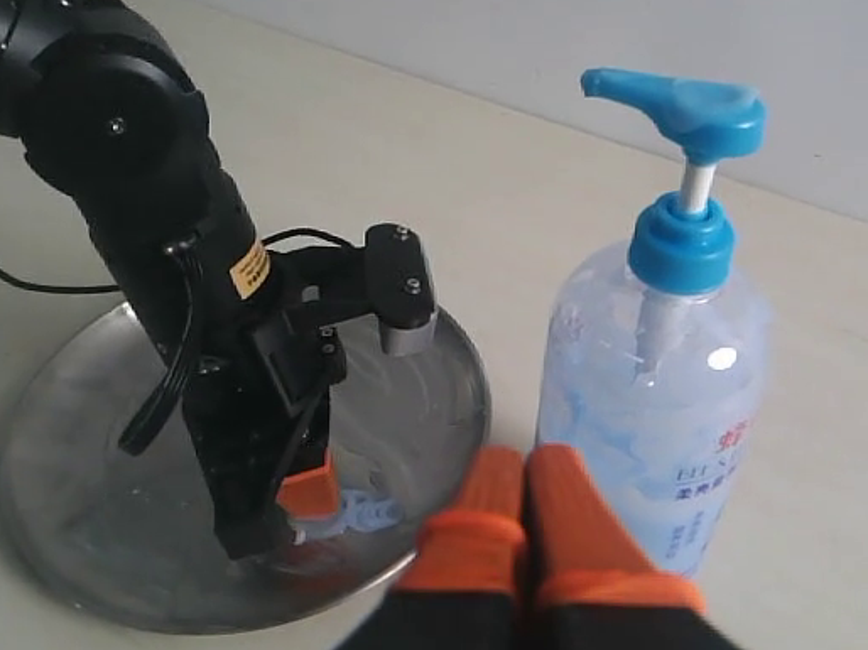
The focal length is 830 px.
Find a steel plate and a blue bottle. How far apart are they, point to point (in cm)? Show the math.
Steel plate: at (78, 490), depth ~ 44.0 cm
Blue bottle: at (652, 389), depth ~ 29.8 cm
Difference in the image plane ~ 28.7 cm
Depth difference = 44.0 - 29.8 = 14.2 cm
Distance = sqrt(difference in the image plane**2 + depth difference**2) = sqrt(28.7**2 + 14.2**2) = 32.0 cm
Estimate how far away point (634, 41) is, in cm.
67.8
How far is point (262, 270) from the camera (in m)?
0.344
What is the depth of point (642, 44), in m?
0.676
